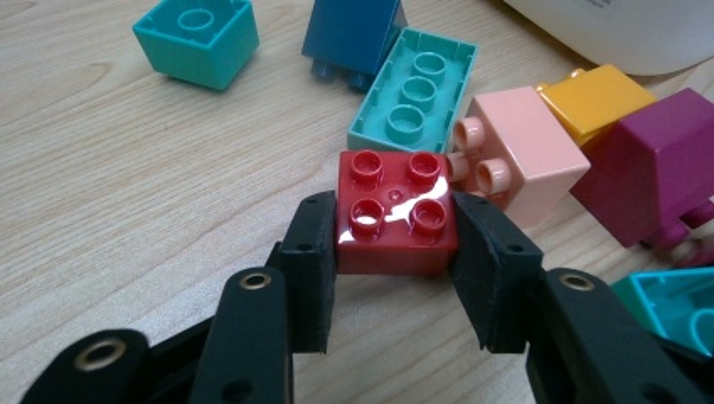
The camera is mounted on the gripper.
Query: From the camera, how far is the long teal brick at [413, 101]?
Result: 13.1 centimetres
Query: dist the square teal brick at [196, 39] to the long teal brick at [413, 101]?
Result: 8.4 centimetres
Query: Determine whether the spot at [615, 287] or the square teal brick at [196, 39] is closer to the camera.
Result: the spot at [615, 287]
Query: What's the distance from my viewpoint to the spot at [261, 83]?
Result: 15.1 centimetres
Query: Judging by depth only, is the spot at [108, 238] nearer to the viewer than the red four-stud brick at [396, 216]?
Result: nope
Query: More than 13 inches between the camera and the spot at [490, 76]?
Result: nope
